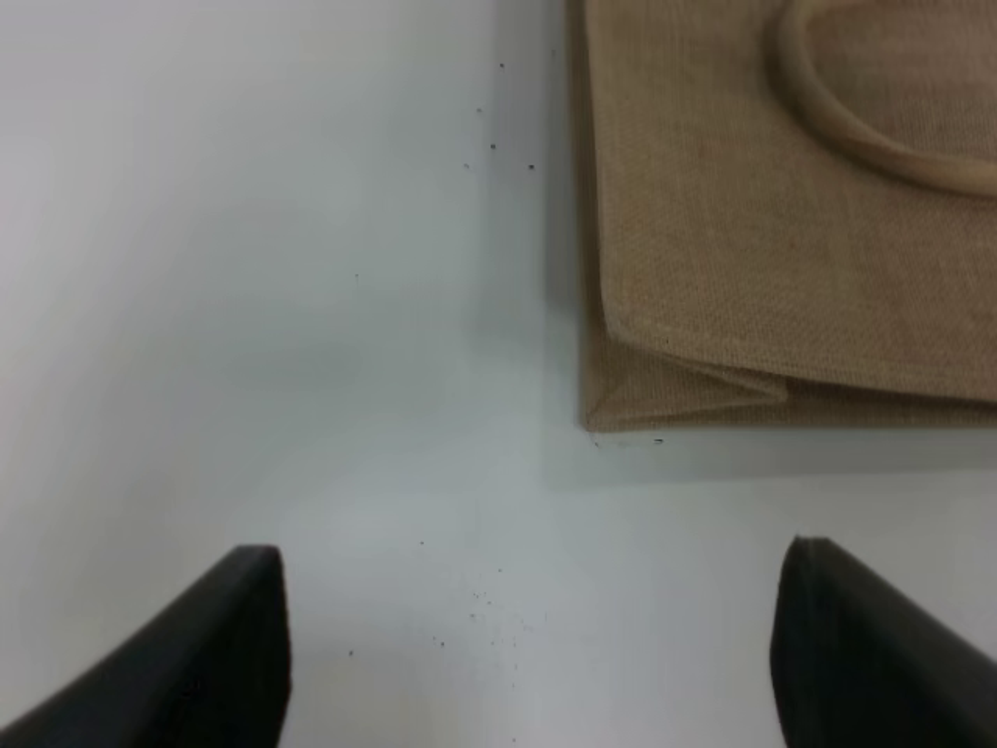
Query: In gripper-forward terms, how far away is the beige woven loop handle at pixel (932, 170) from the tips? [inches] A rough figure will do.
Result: 13
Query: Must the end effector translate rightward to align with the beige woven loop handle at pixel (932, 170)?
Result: Yes
